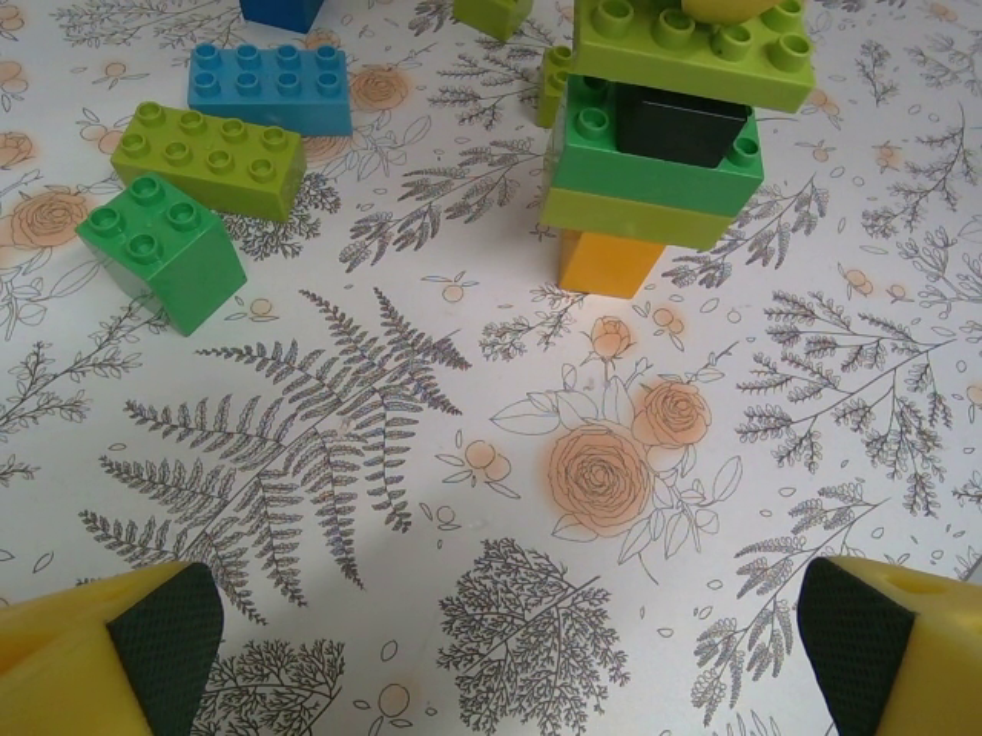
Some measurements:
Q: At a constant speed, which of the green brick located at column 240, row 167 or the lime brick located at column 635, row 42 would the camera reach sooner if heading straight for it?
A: the lime brick
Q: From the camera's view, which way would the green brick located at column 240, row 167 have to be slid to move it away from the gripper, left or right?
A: left
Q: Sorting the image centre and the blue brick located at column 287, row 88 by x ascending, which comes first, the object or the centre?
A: the object
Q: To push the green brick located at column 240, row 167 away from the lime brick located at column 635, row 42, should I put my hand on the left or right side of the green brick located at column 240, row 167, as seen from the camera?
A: right
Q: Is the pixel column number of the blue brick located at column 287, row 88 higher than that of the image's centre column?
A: no
